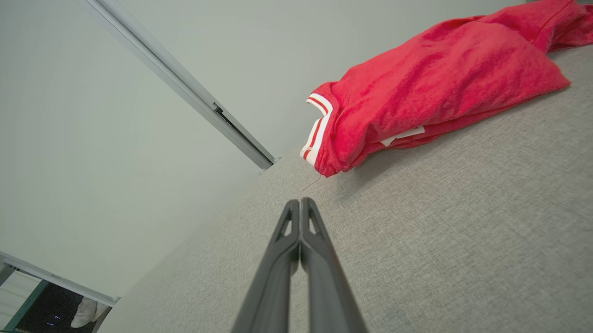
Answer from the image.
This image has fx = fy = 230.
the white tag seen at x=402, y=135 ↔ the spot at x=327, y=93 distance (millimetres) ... 118
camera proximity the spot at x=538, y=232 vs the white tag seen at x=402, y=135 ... spot at x=538, y=232
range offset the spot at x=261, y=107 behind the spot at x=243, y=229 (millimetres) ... 372
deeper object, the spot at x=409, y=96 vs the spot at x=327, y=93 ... spot at x=327, y=93
